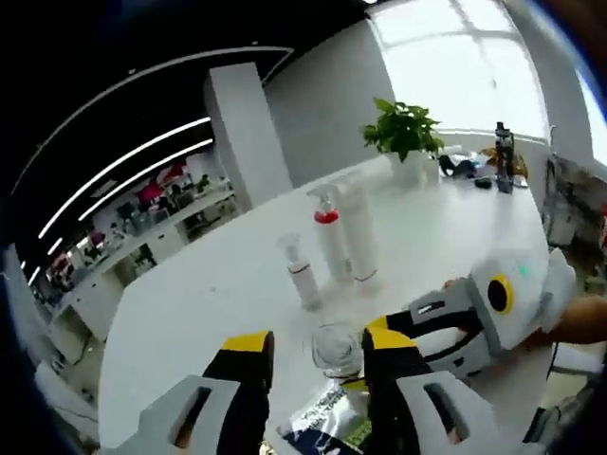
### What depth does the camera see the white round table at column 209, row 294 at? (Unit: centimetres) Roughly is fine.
43 cm.

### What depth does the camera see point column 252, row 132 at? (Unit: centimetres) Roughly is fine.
229 cm.

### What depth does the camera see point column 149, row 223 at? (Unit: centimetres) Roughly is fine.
312 cm.

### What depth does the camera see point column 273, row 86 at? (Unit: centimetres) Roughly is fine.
279 cm.

